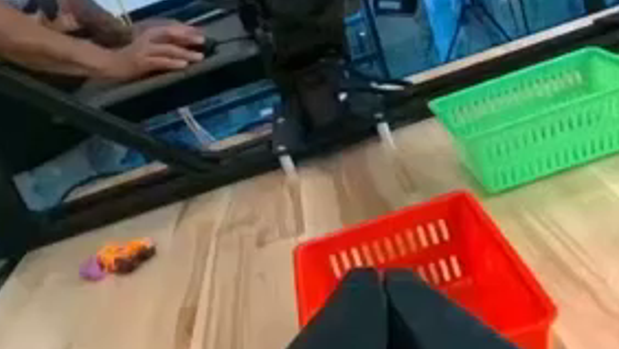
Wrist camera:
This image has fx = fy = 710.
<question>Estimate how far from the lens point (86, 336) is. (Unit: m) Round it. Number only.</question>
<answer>0.55</answer>
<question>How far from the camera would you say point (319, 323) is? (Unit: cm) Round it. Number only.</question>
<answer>8</answer>
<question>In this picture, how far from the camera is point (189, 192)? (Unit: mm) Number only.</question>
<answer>773</answer>
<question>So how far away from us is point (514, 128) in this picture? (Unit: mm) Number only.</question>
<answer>530</answer>
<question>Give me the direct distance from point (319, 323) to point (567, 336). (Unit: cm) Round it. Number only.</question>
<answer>32</answer>
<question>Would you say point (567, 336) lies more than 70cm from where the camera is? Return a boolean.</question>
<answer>False</answer>
